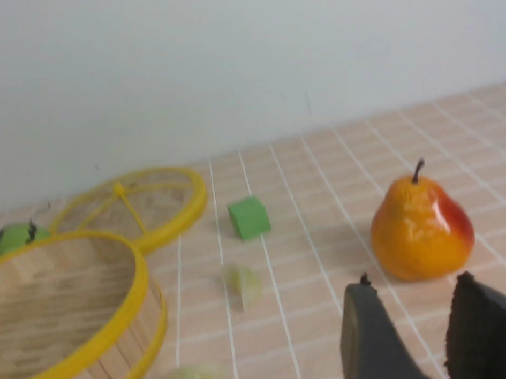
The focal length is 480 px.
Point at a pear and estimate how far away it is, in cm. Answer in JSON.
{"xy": [422, 232], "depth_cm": 39.3}
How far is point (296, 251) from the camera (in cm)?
50.9
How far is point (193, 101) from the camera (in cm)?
71.6
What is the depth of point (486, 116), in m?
0.64
